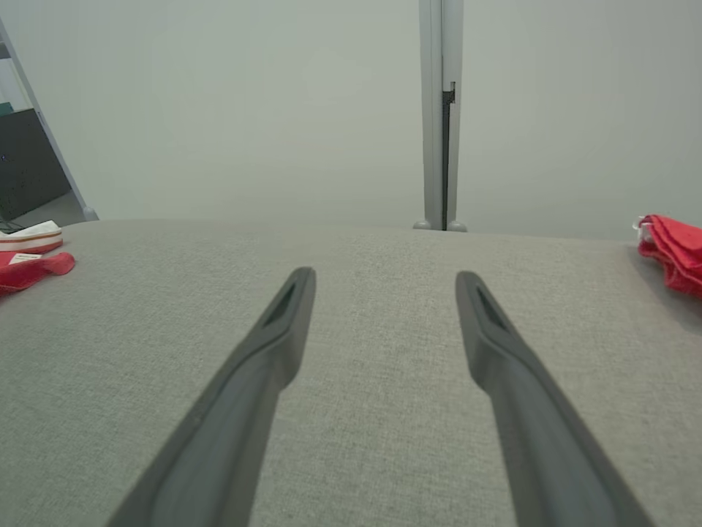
> What distance is pixel (241, 203) from the camera at? (in cm) Leave out the unit.
86.0
> From the camera, how far is pixel (38, 190)? (in cm) Leave out the unit.
189.7
> Quick one: depth of pixel (309, 155)? (in cm) Leave out the unit.
73.0
> Tell me how far it is between pixel (368, 144) and pixel (38, 190). (in cm) Leave out the unit.
202.0
> How much distance lies between pixel (30, 83) and pixel (496, 226), point to point? (in cm) Leave out the unit.
113.7
